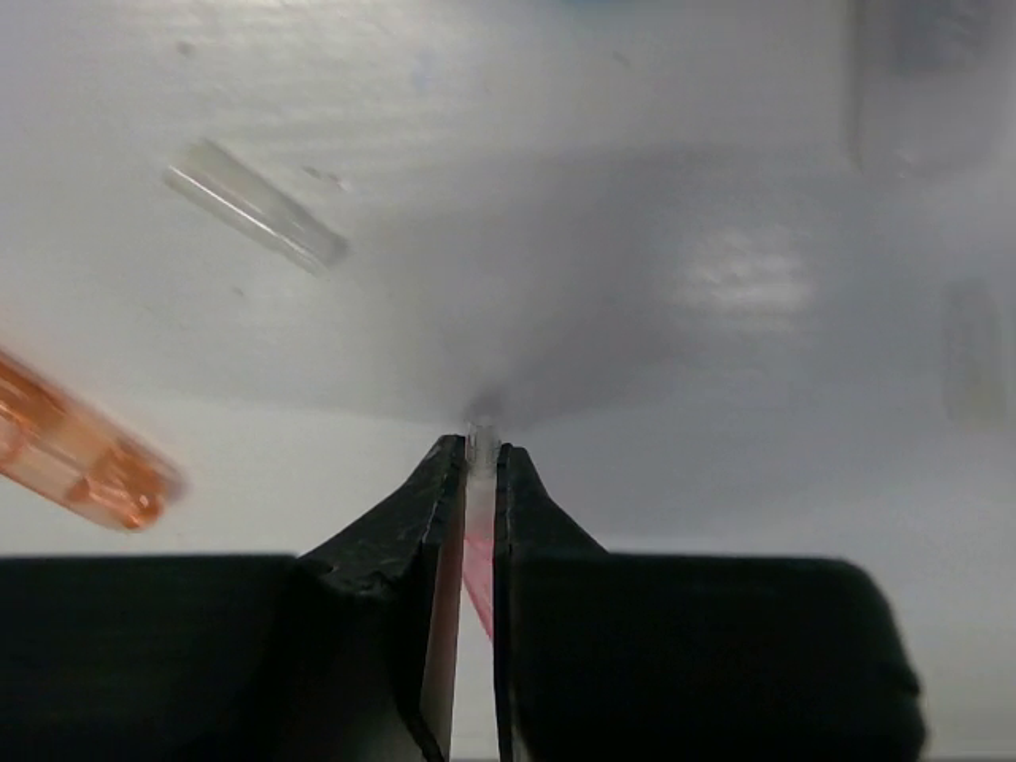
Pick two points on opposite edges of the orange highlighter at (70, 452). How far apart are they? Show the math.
Real size ≈ 2.6 cm
Opposite edges: (43, 495), (97, 411)
Apparent size = √((97 - 43)² + (495 - 411)²) = 100 px
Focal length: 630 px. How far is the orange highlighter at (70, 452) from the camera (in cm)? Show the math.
Depth = focal length × real size / apparent size = 630 × 2.6 / 100 = 16.4 cm
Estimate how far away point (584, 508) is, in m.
0.18
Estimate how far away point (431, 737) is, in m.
0.08
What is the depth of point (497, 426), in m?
0.16
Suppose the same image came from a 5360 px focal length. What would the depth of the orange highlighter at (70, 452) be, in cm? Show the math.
Depth = focal length × real size / apparent size = 5360 × 2.6 / 100 = 139.4 cm
